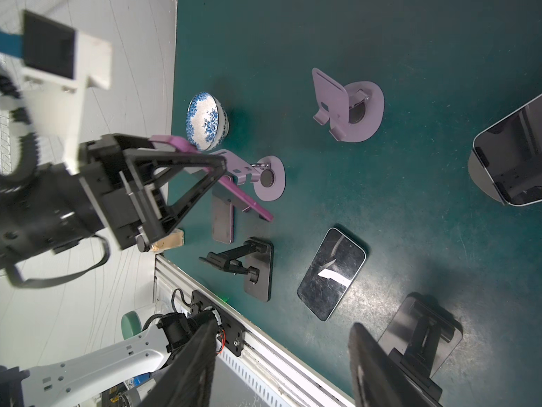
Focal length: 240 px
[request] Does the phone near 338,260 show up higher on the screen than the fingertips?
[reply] yes
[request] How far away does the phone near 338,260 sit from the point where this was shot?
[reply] 380mm
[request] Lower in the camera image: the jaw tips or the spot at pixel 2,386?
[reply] the spot at pixel 2,386
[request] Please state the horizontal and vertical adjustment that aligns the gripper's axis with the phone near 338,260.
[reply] right by 95mm / down by 157mm
